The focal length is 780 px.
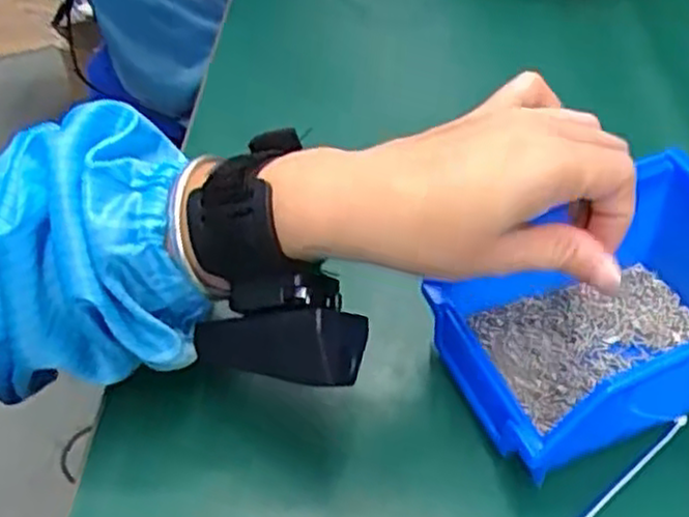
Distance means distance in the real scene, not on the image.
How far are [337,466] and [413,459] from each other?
0.114 ft

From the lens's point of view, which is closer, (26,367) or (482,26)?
(26,367)

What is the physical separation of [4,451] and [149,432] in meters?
0.96

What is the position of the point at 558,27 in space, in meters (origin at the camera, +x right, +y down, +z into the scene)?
(0.172, -0.185, 0.614)

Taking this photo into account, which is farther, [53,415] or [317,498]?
[53,415]

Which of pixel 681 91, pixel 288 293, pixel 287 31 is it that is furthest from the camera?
pixel 287 31

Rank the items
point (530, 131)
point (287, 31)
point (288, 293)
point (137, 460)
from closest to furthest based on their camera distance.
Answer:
1. point (530, 131)
2. point (288, 293)
3. point (137, 460)
4. point (287, 31)

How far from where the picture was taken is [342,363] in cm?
30.9

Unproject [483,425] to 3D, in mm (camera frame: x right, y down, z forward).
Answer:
(62, 74, 339)

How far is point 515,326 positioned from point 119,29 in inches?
27.72

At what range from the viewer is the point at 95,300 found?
1.010 feet

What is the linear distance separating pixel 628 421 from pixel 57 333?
24.7 cm

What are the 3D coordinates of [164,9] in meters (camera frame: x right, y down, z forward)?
(-0.193, -0.269, 0.864)

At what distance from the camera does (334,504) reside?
1.095 ft

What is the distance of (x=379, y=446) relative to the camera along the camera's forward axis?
0.35 m

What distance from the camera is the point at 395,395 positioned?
36.4cm

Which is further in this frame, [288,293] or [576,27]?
[576,27]

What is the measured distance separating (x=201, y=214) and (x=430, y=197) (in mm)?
87

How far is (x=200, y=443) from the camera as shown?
34.9cm

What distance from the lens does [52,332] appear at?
32.8 cm

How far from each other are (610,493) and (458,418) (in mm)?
74

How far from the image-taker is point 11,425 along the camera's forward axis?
120.2 centimetres

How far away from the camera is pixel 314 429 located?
1.177 ft
